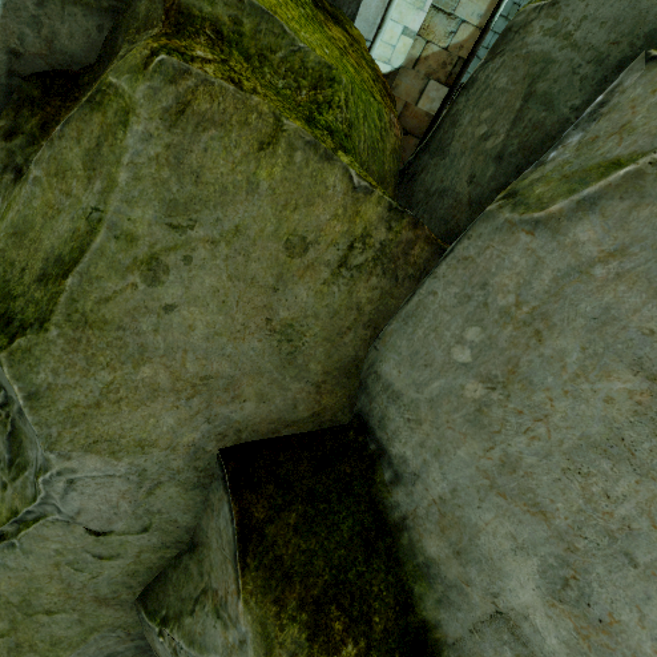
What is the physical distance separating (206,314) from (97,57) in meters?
1.52

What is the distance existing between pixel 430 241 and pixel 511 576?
1472mm

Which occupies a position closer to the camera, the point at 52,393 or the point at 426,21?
the point at 52,393

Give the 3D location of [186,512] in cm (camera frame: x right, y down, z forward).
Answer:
(-78, 101, 229)

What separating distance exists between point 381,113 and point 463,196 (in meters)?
0.71

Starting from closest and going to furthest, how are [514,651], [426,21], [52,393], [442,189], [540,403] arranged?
[540,403] < [514,651] < [52,393] < [442,189] < [426,21]

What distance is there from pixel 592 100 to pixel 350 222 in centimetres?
133

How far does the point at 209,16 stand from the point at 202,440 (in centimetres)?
205

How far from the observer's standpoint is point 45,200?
1.77 metres

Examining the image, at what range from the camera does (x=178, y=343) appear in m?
1.91

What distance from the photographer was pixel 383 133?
2.64m

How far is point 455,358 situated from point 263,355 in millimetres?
871

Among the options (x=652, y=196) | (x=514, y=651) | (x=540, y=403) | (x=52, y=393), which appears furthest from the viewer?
(x=52, y=393)

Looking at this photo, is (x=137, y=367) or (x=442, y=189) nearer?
(x=137, y=367)

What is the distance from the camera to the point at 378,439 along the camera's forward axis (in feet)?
7.07

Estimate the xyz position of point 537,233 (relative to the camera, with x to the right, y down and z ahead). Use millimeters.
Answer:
(724, -332, 1536)

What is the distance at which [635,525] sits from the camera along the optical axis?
1.41 m

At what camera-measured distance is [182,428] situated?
2.07 meters

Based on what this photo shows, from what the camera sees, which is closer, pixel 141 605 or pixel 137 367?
pixel 137 367

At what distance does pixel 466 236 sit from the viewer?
1.76m

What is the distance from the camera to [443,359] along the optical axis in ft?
5.99

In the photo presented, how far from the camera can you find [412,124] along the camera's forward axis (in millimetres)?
7155

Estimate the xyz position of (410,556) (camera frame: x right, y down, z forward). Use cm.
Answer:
(38, 107, 203)
